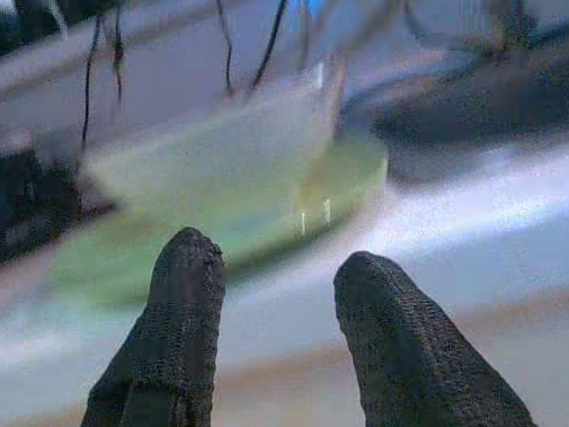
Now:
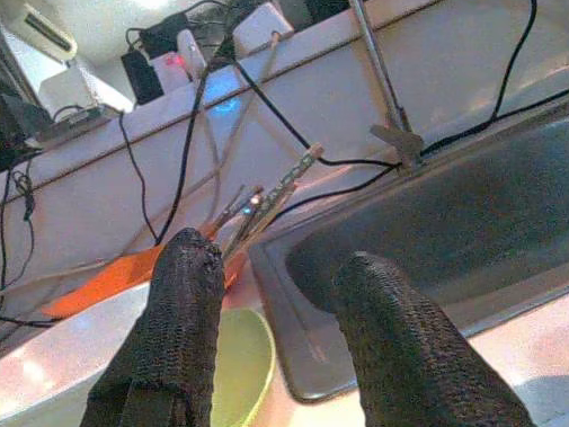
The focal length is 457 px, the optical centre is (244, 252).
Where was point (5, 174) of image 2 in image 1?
[94, 20]
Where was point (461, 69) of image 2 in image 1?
out of view
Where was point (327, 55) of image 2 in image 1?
out of view
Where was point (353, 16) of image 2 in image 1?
out of view
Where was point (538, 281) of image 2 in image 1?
out of view
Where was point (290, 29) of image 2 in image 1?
out of view
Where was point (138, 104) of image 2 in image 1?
out of view
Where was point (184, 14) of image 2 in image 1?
out of view
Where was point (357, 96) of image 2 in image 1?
out of view
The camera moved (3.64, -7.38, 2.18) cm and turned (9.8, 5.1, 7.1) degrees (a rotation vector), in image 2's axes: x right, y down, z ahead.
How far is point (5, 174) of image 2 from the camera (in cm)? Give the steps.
In image 1: (94, 20)
Lens distortion: small
With the camera's turn undone = (94, 20) rotated by (-9.8, -5.1, -7.1) degrees = (37, 126)
Disparity in y = 126 - 174 = -48 px
Pixels from centre = 126 - 252 = -126 px
Depth = (focal length * move down - pixels from centre * move ahead) / disparity = (457 * (-7.38) - (-126) * 2.18) / (-48) = (-3372.66 - (-274.68)) / (-48) = -3097.98 / (-48) = 64.5 cm
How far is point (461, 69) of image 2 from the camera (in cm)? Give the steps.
In image 1: out of view, so can't triangulate
Estimated depth ≈ 65.5 cm
